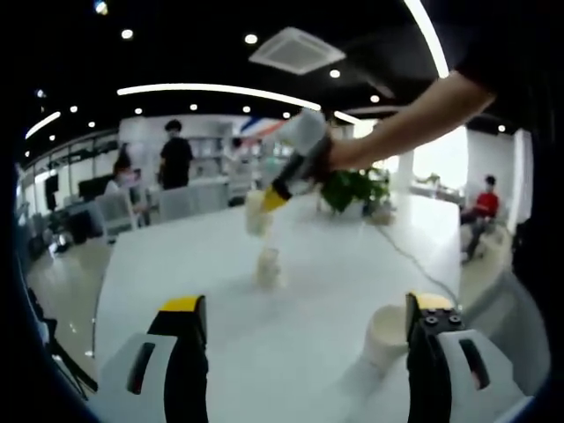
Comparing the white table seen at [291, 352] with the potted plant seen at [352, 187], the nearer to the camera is the white table.
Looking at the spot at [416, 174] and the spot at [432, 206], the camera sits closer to the spot at [432, 206].
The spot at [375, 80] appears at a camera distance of 2.95 meters.
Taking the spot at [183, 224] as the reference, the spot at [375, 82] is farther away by 2.21 meters.
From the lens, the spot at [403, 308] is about 0.21 meters away.
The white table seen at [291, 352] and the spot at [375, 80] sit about 4.41 meters from each other.
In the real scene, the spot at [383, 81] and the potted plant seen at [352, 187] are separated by 3.77 meters, point to point.
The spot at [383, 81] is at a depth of 2.91 meters.
